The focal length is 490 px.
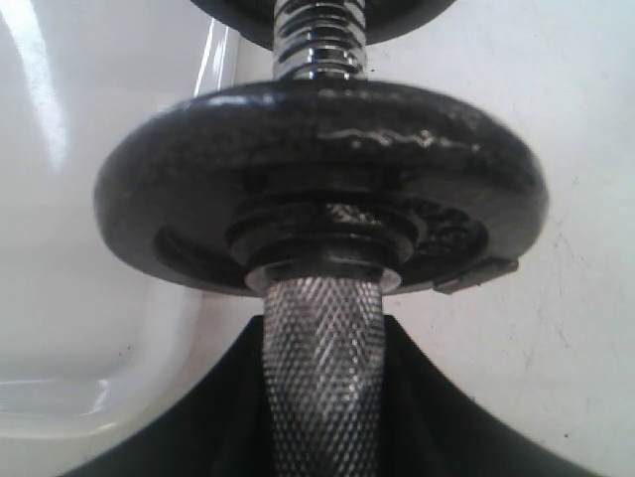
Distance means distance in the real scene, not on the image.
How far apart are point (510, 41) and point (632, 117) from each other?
78 millimetres

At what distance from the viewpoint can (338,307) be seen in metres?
0.083

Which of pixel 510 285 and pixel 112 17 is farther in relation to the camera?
pixel 112 17

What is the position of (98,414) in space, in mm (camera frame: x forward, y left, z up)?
(164, 72, -66)

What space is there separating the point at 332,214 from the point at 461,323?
134 mm

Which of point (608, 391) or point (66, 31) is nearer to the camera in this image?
point (608, 391)

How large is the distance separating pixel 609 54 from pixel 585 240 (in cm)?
14.0

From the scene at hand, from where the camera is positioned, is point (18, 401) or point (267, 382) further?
point (18, 401)

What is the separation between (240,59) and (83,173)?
10.5 centimetres

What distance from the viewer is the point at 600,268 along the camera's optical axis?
0.684 ft

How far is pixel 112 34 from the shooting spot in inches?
10.12

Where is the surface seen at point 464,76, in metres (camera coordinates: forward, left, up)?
(0.267, -0.081, 0.076)

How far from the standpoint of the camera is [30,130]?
22.1 cm

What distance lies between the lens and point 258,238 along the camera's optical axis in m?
0.084

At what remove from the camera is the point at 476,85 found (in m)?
0.264

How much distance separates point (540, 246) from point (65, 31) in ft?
0.837

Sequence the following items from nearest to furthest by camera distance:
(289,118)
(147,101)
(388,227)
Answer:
1. (289,118)
2. (388,227)
3. (147,101)

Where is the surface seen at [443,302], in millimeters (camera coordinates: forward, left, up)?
(197, -51, -35)

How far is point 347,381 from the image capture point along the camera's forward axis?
0.080m

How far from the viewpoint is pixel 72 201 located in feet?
0.665

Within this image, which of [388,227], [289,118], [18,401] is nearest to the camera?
[289,118]

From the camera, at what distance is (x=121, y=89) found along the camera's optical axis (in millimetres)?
237

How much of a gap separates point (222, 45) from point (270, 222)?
0.686 feet
